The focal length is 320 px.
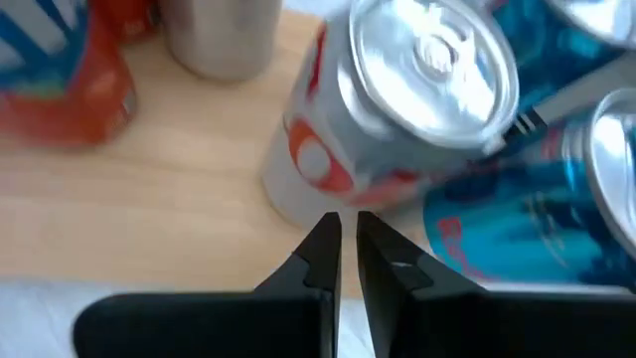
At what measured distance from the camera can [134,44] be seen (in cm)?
19.4

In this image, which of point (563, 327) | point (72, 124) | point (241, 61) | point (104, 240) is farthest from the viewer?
point (241, 61)

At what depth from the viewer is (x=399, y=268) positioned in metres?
0.069

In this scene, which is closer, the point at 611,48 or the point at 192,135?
the point at 611,48

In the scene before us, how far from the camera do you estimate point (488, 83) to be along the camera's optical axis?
0.318ft

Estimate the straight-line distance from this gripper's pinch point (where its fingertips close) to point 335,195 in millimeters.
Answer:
23

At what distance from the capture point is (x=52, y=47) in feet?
0.349

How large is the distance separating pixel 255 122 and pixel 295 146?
8.7cm

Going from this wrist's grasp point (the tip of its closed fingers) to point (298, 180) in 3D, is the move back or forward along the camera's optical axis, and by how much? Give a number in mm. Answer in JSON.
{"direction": "forward", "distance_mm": 31}

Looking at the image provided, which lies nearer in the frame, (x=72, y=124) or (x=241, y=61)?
(x=72, y=124)

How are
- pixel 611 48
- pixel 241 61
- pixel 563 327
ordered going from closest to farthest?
pixel 563 327 < pixel 611 48 < pixel 241 61

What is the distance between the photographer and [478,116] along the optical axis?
92 mm

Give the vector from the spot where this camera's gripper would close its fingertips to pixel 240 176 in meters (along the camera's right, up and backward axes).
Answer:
(-0.055, 0.020, -0.083)

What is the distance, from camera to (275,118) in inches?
8.21

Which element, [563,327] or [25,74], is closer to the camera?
[563,327]

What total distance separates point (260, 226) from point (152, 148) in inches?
2.96

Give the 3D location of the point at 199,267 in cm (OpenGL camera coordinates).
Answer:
(-6.3, -4.7, -17.2)

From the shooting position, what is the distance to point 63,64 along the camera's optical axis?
4.49 inches

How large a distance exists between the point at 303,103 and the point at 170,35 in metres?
0.111

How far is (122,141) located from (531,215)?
194mm

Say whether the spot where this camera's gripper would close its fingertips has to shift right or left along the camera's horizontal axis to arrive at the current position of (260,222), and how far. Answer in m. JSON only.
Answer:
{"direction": "left", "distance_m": 0.043}

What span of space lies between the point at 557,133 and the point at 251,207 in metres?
0.148

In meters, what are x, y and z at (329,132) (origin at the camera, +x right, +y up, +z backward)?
(0.004, 0.014, -0.101)

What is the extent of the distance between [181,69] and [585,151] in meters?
0.202

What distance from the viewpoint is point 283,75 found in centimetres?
21.9

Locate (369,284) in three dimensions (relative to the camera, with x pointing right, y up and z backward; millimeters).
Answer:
(15, -29, -90)

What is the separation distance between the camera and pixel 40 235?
6.16 inches
